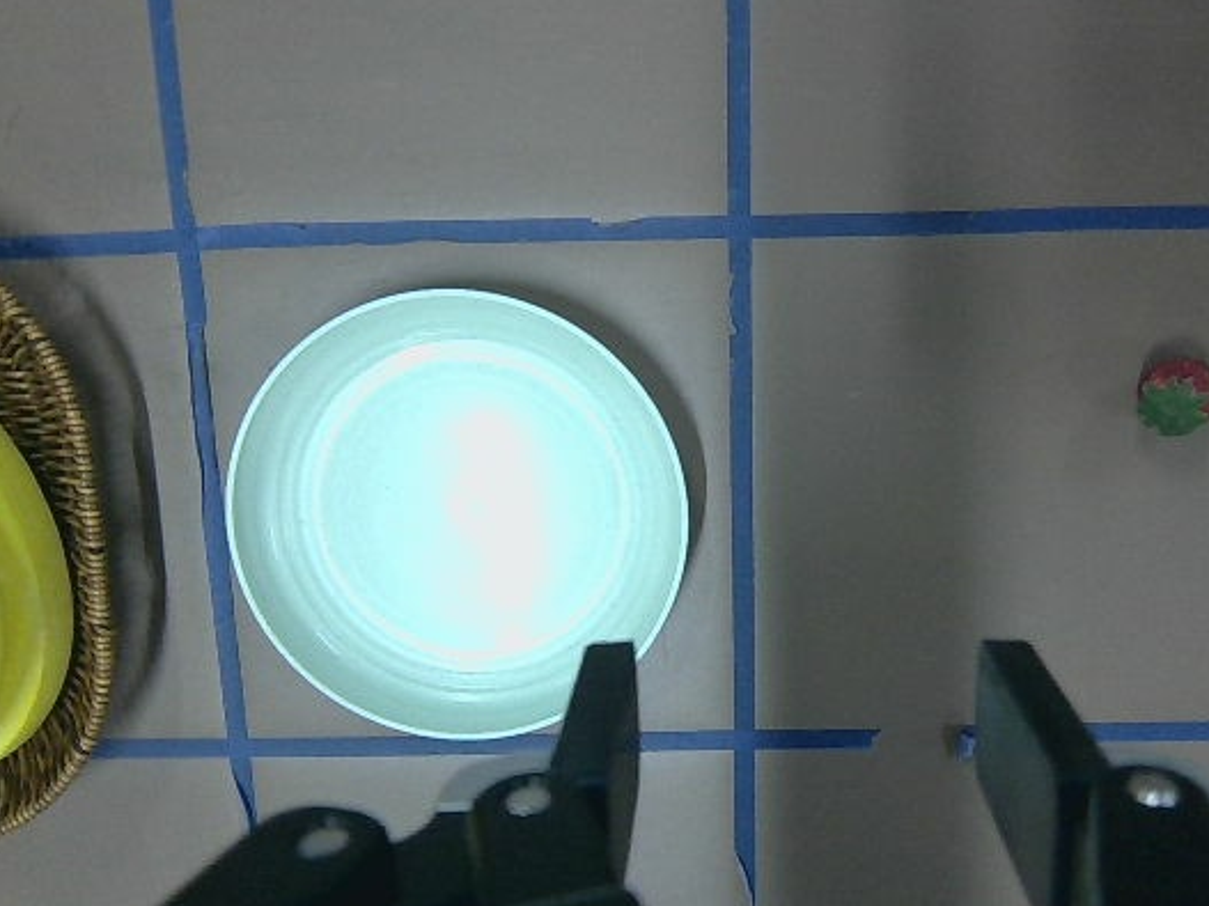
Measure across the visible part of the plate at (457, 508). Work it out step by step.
Physical size ≈ 19.8 cm
Opposite edges: (278, 649), (629, 372)
Apparent size = √((629 - 278)² + (649 - 372)²) = 447 px
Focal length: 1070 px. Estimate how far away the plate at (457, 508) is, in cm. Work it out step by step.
Depth = focal length · physical size / apparent size = 1070 · 19.8 / 447 = 47.4 cm
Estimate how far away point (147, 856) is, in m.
0.516
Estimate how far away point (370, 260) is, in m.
0.461
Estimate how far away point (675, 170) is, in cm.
45.4
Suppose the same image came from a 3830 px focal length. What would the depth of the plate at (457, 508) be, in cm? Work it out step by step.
Depth = focal length · physical size / apparent size = 3830 · 19.8 / 447 = 169.7 cm
